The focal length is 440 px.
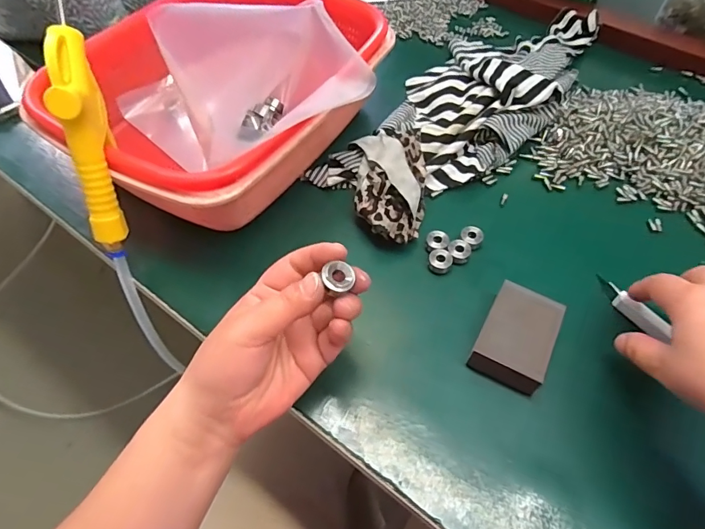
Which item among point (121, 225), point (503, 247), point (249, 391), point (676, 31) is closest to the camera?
point (249, 391)

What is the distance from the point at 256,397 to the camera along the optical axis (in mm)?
266

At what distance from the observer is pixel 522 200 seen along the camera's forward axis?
414 mm

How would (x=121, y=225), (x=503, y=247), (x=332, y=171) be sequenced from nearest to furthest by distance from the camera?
1. (x=121, y=225)
2. (x=503, y=247)
3. (x=332, y=171)

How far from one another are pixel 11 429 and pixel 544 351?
172.2cm

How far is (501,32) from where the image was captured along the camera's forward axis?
57.8cm

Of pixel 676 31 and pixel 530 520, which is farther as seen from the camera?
pixel 676 31

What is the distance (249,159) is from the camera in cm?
32.4

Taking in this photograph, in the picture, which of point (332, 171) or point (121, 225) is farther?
point (332, 171)

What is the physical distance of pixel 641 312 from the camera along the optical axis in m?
0.33

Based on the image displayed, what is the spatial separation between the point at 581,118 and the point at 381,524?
62.9 centimetres

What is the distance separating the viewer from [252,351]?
0.822ft

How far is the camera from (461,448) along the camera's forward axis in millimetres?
289

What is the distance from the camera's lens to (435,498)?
272mm

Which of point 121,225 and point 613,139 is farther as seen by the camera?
point 613,139

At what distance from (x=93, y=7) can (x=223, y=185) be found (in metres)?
0.37

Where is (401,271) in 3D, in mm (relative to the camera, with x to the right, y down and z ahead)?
(43, 6, 375)

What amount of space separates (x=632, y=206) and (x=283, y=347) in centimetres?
35.3

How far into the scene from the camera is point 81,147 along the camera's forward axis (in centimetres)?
30.0

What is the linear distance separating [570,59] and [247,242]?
17.51 inches

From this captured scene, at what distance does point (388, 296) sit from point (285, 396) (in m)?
0.12

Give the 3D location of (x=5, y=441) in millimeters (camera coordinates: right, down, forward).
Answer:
(-1064, 547, 1454)

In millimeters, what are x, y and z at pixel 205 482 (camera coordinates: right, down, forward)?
(-86, 128, 268)
